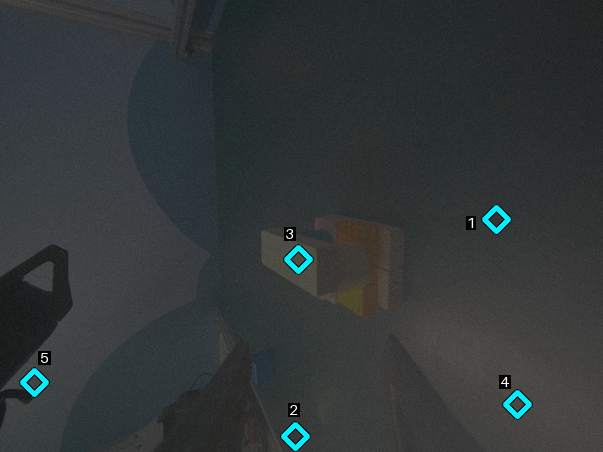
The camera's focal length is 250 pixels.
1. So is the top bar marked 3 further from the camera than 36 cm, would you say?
no
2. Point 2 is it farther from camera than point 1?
yes
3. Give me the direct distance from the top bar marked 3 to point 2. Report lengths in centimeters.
about 33 cm
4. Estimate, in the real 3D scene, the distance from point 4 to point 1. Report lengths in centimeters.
about 8 cm
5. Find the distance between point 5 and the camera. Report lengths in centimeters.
about 63 cm
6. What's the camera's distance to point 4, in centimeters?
about 12 cm
